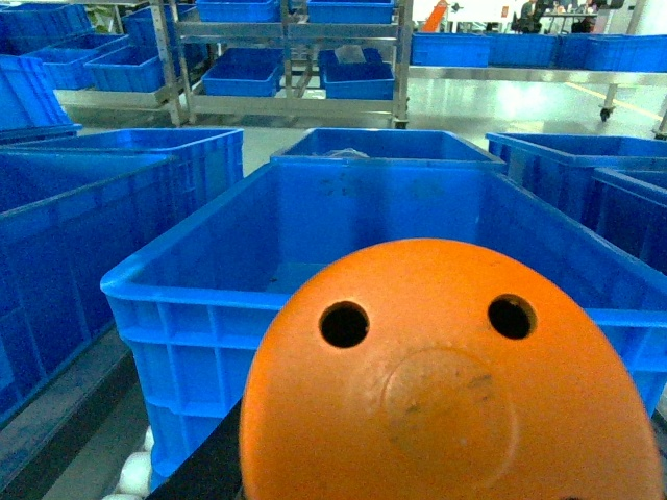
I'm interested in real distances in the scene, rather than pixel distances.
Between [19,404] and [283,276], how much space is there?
33.2cm

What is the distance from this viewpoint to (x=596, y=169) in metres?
0.583

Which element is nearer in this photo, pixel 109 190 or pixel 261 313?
pixel 261 313

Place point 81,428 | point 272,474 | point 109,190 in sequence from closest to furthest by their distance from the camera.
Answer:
point 272,474, point 81,428, point 109,190

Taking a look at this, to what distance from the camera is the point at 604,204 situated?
569mm

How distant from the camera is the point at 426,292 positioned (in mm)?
74

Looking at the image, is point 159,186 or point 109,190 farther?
point 159,186

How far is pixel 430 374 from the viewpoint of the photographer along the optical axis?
0.216 ft

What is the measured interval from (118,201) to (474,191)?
1.510 feet

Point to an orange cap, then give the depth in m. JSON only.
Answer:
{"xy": [448, 386], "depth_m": 0.065}

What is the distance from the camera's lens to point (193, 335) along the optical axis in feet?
0.718

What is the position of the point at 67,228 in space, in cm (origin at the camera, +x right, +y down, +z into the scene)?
(-26.3, -3.1, 40.2)

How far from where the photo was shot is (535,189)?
745 millimetres

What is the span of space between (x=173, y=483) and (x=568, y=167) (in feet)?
2.243

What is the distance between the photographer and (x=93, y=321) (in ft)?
1.458

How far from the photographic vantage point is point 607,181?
0.553m

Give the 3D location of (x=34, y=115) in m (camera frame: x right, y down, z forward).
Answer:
(-0.694, -0.331, 0.947)

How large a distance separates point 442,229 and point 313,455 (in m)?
0.574
